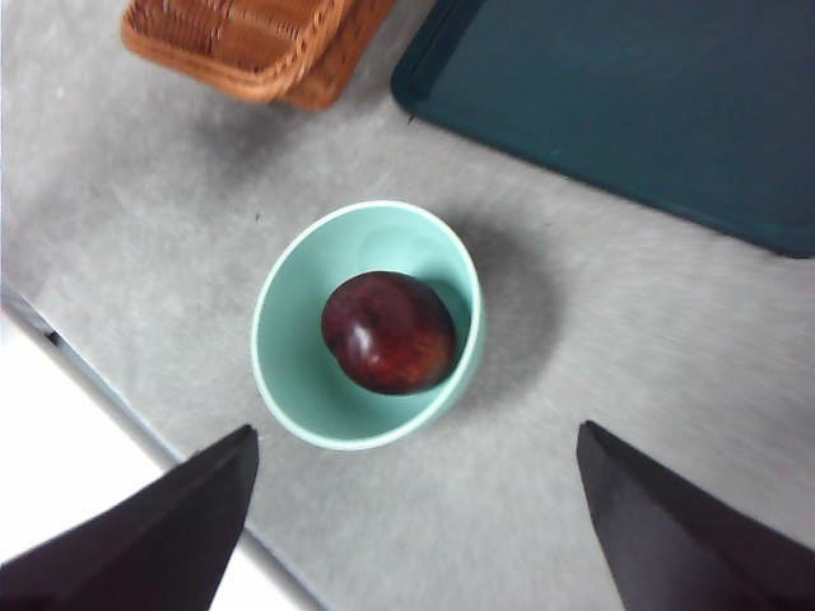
Query: What camera-frame translation would place the plum at (389, 331) exactly where the dark teal tray at (675, 105) is (left/right, up/down, forward/back)? Answer in millimeters. A rough figure will do.
Result: right: 144, up: 114, forward: 32
Query: Work out the camera-relative left/right, up/down and forward/back move that takes the dark teal tray at (675, 105) to the spot where the green bowl at (391, 236) is. Answer in millimeters. A rough figure will do.
Result: left: 144, down: 66, forward: 5
Query: From this view, does the plum appear narrower than 97 millimetres?
Result: Yes
